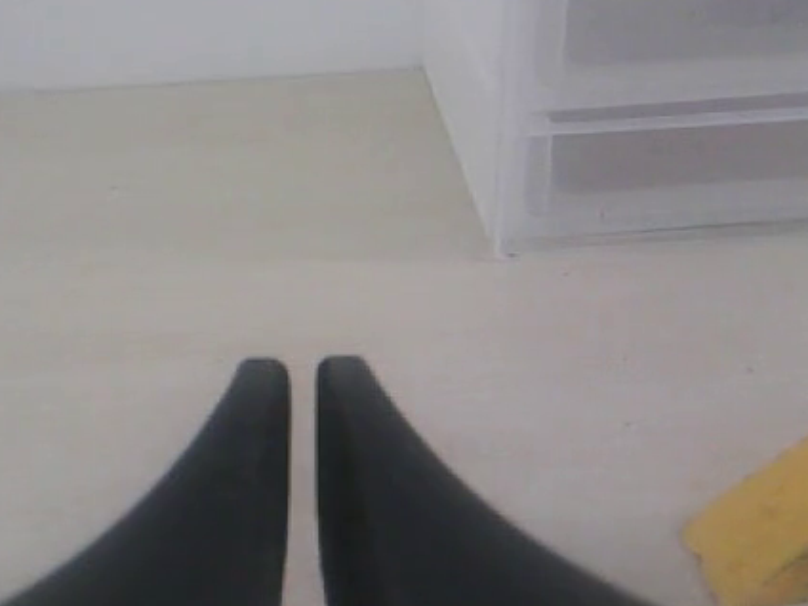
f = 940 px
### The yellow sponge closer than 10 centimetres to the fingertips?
no

